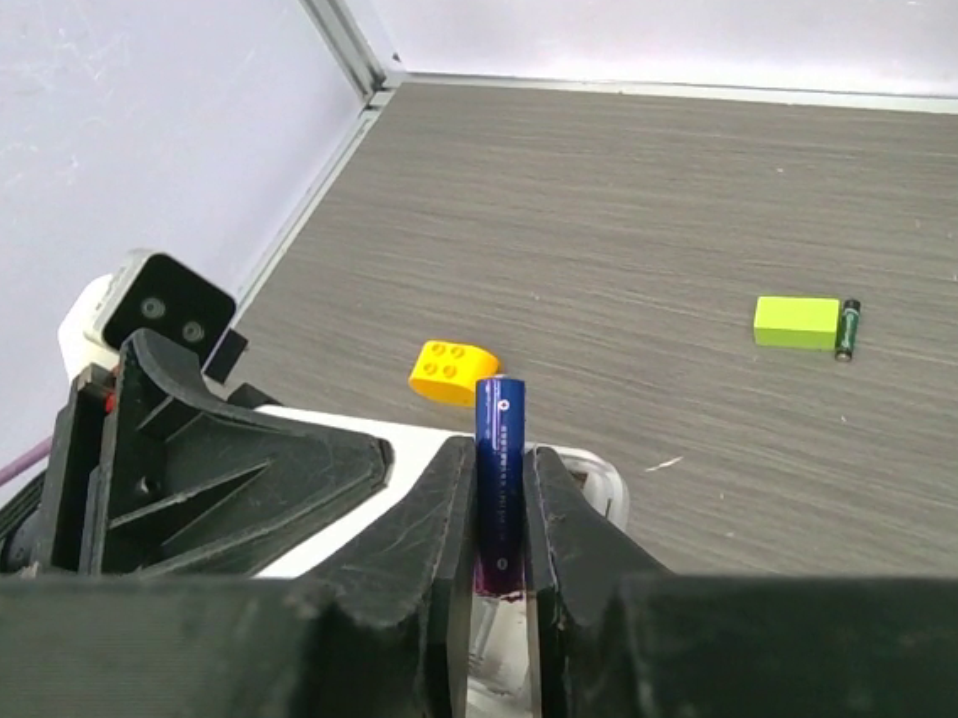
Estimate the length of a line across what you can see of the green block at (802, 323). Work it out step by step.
Real span ~ 5.0 cm
Edge pixels: (754, 322), (837, 325)
Span in the image = sqrt((837 - 754)**2 + (325 - 322)**2) = 83 px
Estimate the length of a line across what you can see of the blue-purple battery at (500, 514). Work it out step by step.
Real span ~ 4.1 cm
Edge pixels: (500, 376), (500, 595)
Span in the image = 595 - 376 = 219 px
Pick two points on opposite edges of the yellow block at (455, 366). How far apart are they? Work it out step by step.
Real span ~ 4.7 cm
Edge pixels: (440, 402), (466, 344)
Span in the image = sqrt((466 - 440)**2 + (402 - 344)**2) = 64 px
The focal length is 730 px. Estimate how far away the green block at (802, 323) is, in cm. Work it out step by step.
Distance = focal length * real span / span in the image = 730 * 5.0 / 83 = 44.0 cm
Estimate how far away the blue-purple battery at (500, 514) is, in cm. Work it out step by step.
Distance = focal length * real span / span in the image = 730 * 4.1 / 219 = 13.7 cm
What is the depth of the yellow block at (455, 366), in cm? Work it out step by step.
Distance = focal length * real span / span in the image = 730 * 4.7 / 64 = 53.6 cm
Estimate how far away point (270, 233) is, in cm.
77.9
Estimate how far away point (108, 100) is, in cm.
61.5
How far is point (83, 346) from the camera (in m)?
0.256
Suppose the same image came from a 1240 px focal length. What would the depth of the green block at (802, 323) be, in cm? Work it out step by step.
Distance = focal length * real span / span in the image = 1240 * 5.0 / 83 = 74.7 cm
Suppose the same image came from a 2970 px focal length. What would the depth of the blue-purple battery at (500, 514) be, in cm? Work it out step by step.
Distance = focal length * real span / span in the image = 2970 * 4.1 / 219 = 55.6 cm
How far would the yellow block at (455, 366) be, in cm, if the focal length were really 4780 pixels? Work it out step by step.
Distance = focal length * real span / span in the image = 4780 * 4.7 / 64 = 351.0 cm
